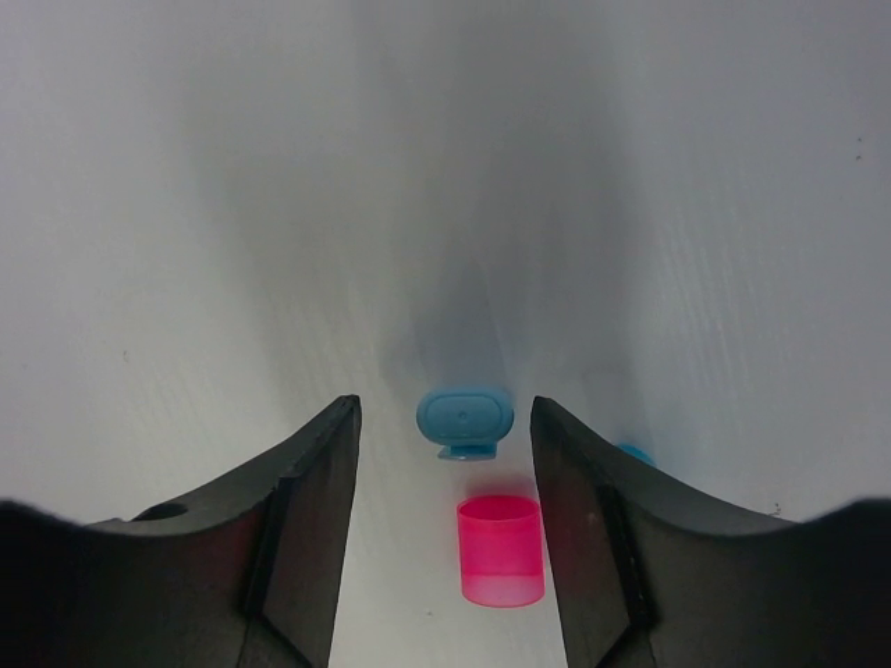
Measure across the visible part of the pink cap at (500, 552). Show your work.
Physical size ≈ 3.4 cm
Edges: (498, 495), (503, 606)
Size in pixels = √((503 - 498)² + (606 - 495)²) = 111 px
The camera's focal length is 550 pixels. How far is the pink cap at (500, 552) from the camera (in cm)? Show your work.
Distance = focal length × physical size / size in pixels = 550 × 3.4 / 111 = 16.8 cm
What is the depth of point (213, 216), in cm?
15.9
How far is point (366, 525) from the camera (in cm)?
18.2
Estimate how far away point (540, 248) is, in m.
0.153
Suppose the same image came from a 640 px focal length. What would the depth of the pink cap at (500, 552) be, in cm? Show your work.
Distance = focal length × physical size / size in pixels = 640 × 3.4 / 111 = 19.6 cm
